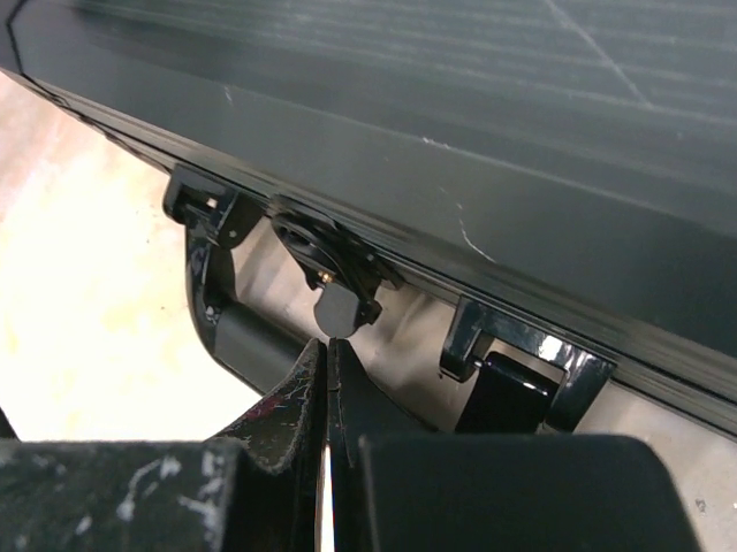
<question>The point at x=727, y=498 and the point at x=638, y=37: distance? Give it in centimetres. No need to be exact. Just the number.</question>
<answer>12</answer>
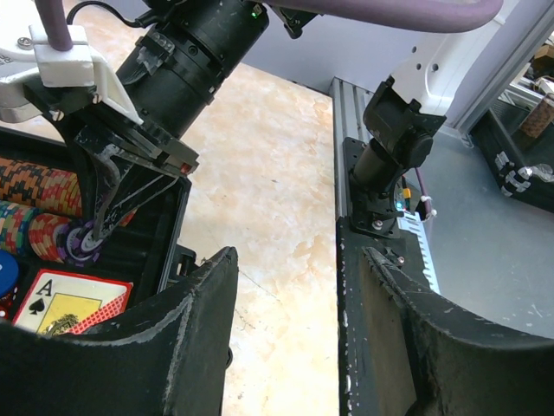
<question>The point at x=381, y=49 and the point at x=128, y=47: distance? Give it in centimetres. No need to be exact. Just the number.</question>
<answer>45</answer>
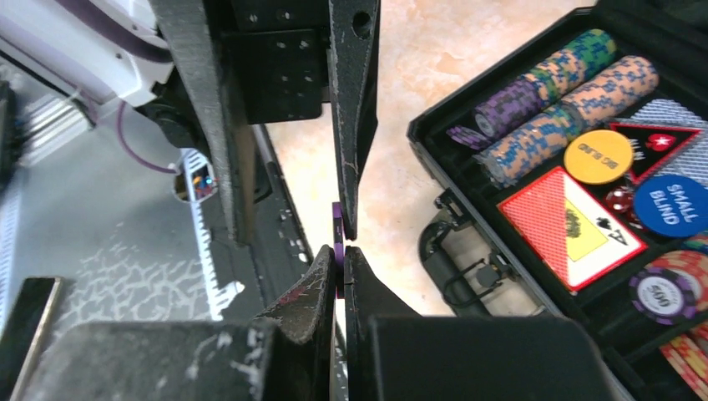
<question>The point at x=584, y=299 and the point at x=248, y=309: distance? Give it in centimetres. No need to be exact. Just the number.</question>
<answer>31</answer>
